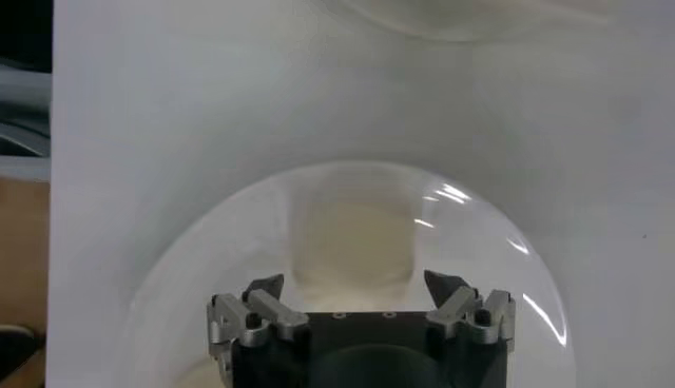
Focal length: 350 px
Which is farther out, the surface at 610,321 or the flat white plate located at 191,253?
the surface at 610,321
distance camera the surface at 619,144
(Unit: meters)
roughly 0.267 meters
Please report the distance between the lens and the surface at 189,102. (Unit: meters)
roughly 0.236 meters
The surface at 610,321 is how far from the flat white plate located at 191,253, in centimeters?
roughly 32.0 centimeters
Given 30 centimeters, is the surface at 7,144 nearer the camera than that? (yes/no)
no
